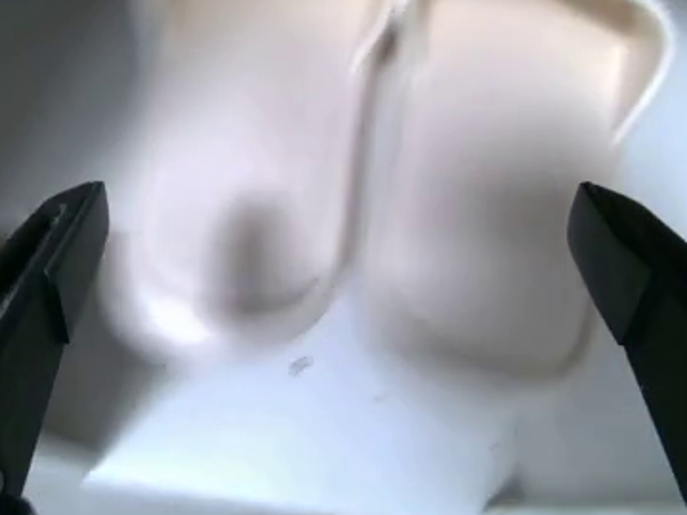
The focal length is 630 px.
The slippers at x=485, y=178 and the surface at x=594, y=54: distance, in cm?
6.1 centimeters.
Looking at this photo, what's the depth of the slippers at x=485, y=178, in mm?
188 millimeters.
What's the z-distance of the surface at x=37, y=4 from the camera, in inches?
9.2 inches.
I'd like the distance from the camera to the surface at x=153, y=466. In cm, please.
37.7 centimeters.
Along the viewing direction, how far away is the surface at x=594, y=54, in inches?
8.1 inches.
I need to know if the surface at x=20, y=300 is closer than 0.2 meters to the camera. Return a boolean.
True
